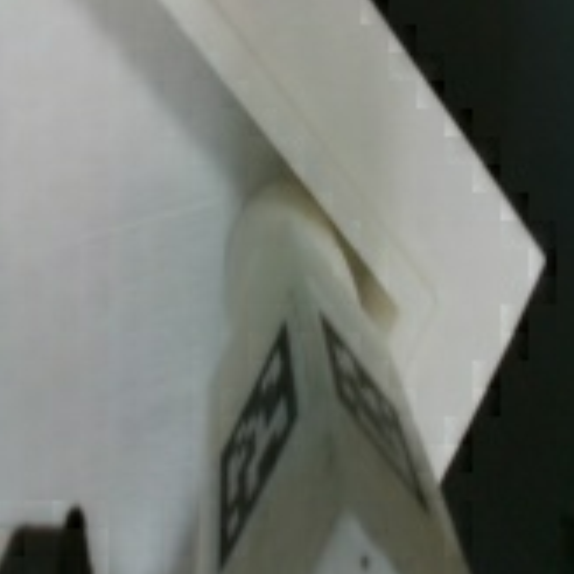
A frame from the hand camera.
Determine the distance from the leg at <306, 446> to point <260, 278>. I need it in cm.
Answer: 4.7 cm.
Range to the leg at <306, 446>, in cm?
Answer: 7.6 cm.
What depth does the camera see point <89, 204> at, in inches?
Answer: 5.7 in.
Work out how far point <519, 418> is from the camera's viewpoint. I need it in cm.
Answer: 18.0 cm.
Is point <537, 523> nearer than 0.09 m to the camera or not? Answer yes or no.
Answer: No.
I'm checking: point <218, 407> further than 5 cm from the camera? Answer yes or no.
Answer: Yes.
